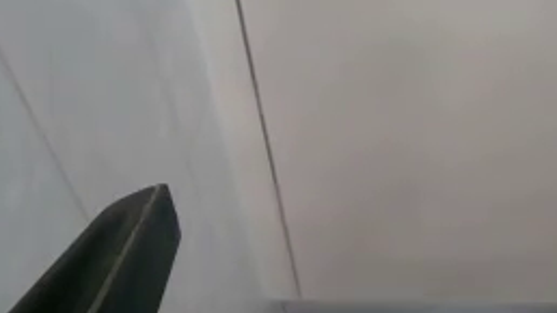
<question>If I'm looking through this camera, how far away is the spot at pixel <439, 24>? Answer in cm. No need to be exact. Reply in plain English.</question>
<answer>Estimated at 48 centimetres.</answer>
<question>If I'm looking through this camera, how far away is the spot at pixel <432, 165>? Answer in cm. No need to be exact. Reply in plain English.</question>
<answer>Estimated at 57 centimetres.</answer>
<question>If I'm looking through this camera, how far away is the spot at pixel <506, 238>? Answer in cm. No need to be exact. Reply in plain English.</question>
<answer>Estimated at 62 centimetres.</answer>
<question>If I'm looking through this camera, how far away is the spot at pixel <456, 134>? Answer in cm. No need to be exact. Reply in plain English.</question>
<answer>Estimated at 55 centimetres.</answer>
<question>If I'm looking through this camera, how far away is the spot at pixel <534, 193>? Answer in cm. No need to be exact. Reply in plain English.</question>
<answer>Estimated at 58 centimetres.</answer>
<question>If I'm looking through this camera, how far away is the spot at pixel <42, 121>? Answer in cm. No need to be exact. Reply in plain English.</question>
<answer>Estimated at 30 centimetres.</answer>
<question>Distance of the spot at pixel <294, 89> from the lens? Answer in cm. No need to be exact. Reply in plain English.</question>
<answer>Somewhere near 53 centimetres.</answer>
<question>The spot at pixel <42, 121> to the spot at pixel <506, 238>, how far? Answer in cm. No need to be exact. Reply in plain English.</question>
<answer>About 45 centimetres, straight-line.</answer>
